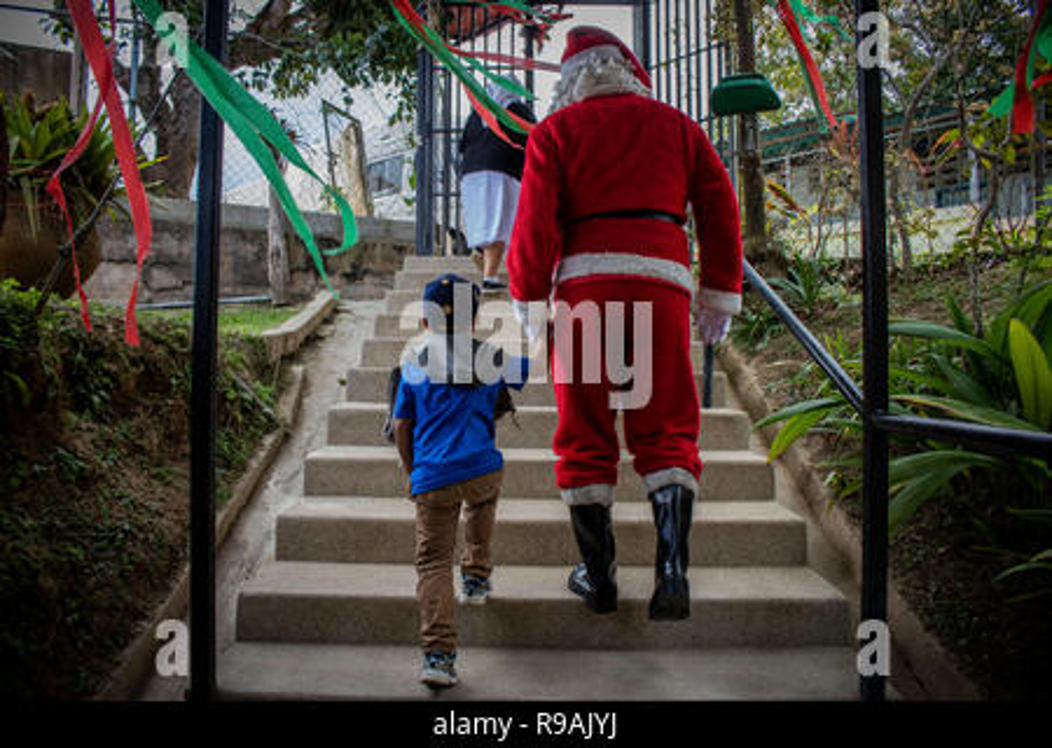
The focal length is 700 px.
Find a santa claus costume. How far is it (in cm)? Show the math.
Pixel: (625, 269)
Edge pixels: (611, 36), (653, 615)
Size in pixels = √((653 − 611)² + (615 − 36)²) = 581 px
True size ≈ 169.7 cm
Depth = focal length × true size / size in pixels = 700 × 169.7 / 581 = 204.5 cm
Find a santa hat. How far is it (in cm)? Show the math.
Pixel: (597, 47)
Edge pixels: (566, 40), (646, 71)
Size in pixels = √((646 − 566)² + (71 − 40)²) = 86 px
True size ≈ 26.7 cm
Depth = focal length × true size / size in pixels = 700 × 26.7 / 86 = 217.3 cm
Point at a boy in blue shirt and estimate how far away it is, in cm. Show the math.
Pixel: (450, 461)
Edge pixels: (445, 681), (459, 279)
Size in pixels = √((459 − 445)² + (681 − 279)²) = 402 px
True size ≈ 122.9 cm
Depth = focal length × true size / size in pixels = 700 × 122.9 / 402 = 214.0 cm
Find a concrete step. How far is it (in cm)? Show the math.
Pixel: (541, 676)
Edge pixels: (218, 672), (854, 676)
Size in pixels = √((854 − 218)² + (676 − 672)²) = 636 px
True size ≈ 190.7 cm
Depth = focal length × true size / size in pixels = 700 × 190.7 / 636 = 209.9 cm
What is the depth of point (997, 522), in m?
2.102
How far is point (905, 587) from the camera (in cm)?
217.8
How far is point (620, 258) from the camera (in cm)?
199.2
